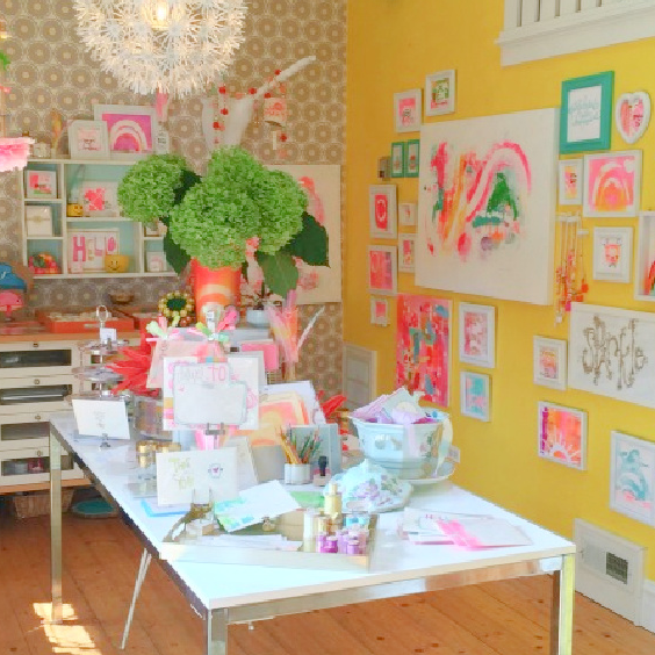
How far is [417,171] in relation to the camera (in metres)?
5.34

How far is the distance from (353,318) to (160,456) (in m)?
3.76

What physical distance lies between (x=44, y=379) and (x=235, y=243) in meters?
2.43

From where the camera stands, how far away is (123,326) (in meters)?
5.04

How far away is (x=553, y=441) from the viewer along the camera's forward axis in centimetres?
439

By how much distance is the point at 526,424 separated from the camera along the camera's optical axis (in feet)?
15.1

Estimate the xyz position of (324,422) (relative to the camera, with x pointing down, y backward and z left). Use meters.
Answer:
(0.26, -2.85, 0.01)

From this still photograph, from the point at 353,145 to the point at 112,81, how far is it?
55.8 inches

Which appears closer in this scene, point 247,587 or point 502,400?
point 247,587

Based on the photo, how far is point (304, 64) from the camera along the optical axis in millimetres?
5605

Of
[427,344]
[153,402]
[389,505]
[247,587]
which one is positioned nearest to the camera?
[247,587]

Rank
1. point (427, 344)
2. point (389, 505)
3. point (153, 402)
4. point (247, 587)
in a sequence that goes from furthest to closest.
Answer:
point (427, 344), point (153, 402), point (389, 505), point (247, 587)

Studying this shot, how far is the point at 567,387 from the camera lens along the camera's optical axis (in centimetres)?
430

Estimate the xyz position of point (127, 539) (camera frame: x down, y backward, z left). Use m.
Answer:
(1.00, -4.90, 0.95)

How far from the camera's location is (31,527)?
5069 mm

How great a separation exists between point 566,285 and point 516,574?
2160mm

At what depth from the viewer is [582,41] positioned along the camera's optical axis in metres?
4.14

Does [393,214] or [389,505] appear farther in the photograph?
[393,214]

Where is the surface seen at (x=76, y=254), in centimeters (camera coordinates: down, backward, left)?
(-38, -545, 131)

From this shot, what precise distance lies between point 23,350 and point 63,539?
2.99 feet

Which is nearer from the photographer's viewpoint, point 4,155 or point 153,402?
point 4,155

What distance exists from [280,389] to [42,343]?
238cm

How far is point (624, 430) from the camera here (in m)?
4.00
